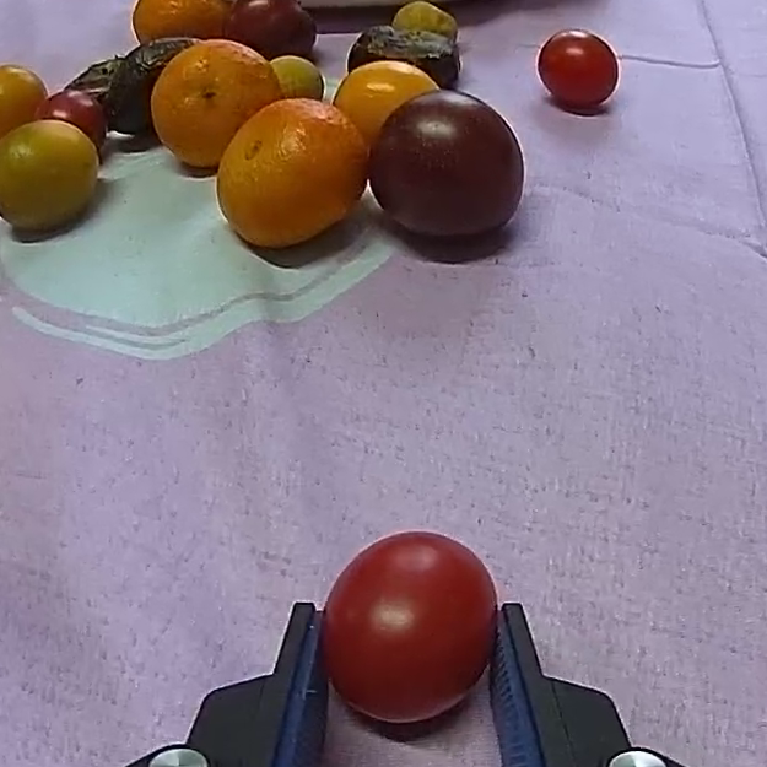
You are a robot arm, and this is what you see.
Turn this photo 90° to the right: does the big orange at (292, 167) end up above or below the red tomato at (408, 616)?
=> above
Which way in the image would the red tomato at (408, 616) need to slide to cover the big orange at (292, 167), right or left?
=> left
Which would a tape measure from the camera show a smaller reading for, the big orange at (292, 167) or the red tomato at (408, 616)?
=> the red tomato
